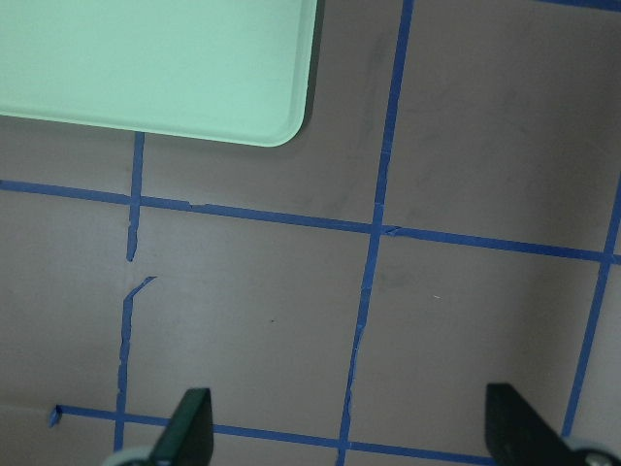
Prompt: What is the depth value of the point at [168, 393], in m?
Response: 0.485

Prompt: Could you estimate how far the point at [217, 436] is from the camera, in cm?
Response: 49.3

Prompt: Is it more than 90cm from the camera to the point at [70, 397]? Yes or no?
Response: no

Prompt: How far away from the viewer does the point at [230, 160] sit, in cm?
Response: 44.5

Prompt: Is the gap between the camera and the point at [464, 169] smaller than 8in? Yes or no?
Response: no

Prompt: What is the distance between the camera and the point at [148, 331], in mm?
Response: 474

